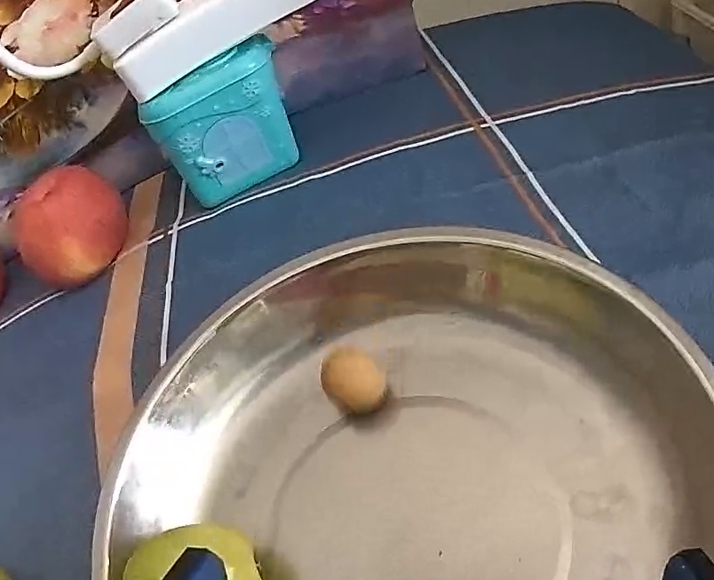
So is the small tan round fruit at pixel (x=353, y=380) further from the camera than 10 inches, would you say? no
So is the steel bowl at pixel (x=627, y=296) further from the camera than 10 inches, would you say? no
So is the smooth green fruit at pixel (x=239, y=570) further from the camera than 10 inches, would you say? no
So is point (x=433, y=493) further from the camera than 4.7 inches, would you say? yes
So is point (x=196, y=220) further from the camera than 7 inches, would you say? yes
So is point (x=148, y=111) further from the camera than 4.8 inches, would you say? yes
